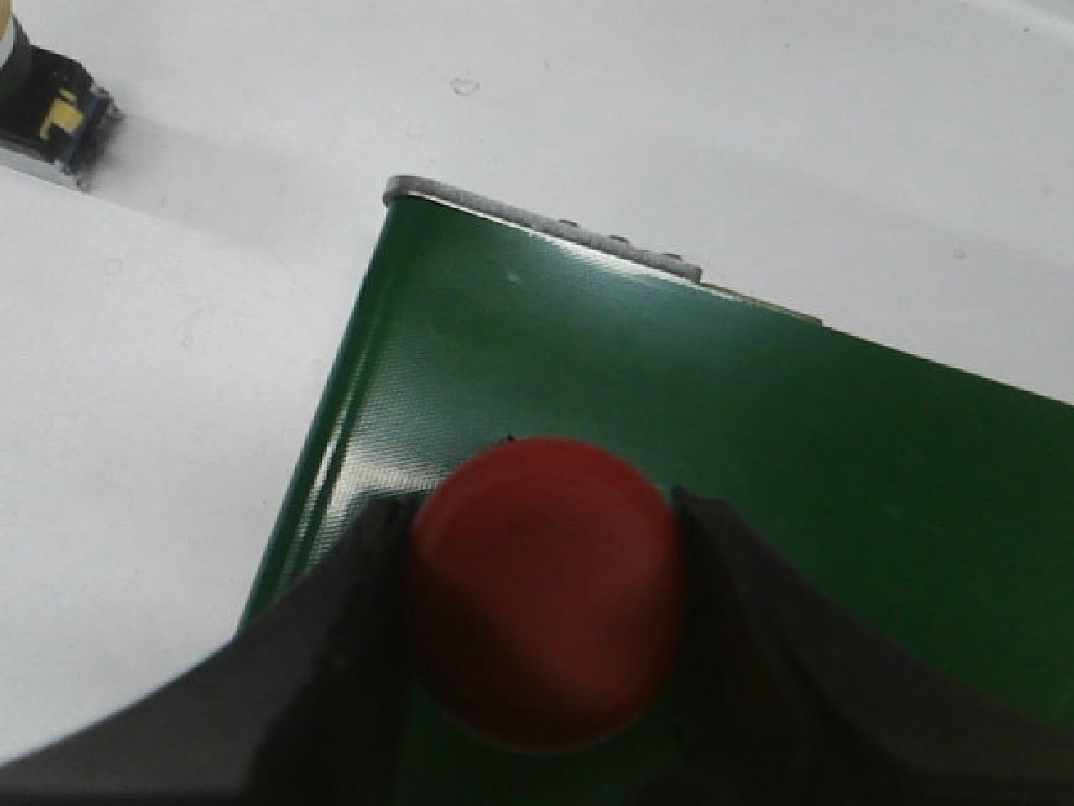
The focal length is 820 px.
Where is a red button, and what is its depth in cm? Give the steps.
Position in the image: (546, 558)
Edges: (545, 439), (545, 751)
Apparent size = 751 − 439 = 312 px
Real size ≈ 4.1 cm
Depth = focal length × real size ÷ apparent size = 820 × 4.1 ÷ 312 = 10.8 cm
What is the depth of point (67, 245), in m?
0.26
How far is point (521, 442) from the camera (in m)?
0.12
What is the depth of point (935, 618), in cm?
19.5
